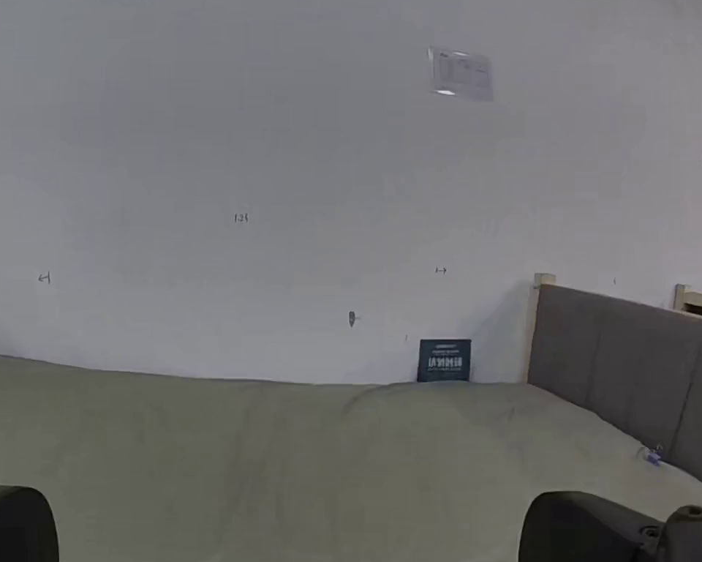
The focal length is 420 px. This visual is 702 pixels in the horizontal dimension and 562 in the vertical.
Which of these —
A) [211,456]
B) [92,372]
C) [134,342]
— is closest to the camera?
[211,456]

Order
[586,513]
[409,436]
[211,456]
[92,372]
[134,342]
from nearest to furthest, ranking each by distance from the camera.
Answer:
[586,513]
[211,456]
[409,436]
[92,372]
[134,342]

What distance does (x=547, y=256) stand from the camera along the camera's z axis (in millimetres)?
1337

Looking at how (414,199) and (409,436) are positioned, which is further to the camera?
(414,199)

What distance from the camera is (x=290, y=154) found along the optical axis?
116.5 cm

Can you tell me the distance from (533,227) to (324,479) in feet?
3.50

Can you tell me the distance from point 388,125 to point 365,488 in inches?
39.25

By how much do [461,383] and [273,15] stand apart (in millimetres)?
1273

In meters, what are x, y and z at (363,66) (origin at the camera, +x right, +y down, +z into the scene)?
(0.052, -0.657, 1.177)

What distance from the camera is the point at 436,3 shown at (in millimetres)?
1196

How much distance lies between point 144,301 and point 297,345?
47.8 cm

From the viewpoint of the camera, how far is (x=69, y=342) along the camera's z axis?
108.8 centimetres

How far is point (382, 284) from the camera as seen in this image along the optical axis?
1245mm

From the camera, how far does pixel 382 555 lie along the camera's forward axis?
18.48 inches

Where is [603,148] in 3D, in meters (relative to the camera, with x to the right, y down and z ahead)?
(0.963, -0.491, 1.350)

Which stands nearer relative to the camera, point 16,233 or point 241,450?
point 241,450

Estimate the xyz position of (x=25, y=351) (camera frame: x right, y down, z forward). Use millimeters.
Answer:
(-1053, 231, 1061)

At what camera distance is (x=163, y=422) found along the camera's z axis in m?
0.79

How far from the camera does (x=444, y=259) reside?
1.27 m

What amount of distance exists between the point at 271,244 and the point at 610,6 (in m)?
1.75

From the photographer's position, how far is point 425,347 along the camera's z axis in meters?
1.28

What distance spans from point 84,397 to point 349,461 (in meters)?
0.65
